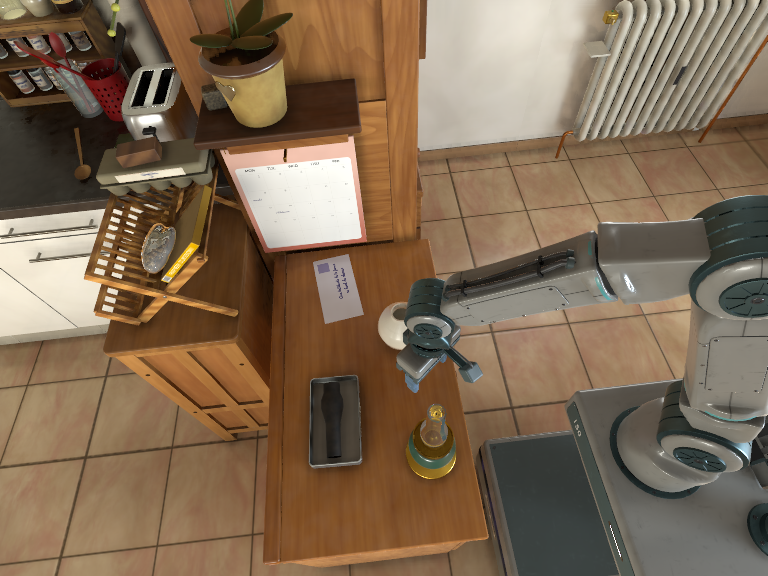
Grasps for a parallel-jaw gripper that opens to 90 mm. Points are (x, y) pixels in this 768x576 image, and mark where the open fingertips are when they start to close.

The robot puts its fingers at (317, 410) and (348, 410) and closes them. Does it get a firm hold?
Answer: Yes

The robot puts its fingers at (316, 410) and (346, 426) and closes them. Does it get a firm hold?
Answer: Yes

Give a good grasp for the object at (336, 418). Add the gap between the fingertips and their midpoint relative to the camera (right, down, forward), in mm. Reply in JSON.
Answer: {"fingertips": [[320, 420], [346, 419]], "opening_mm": 61, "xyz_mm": [-120, 314, 1072]}

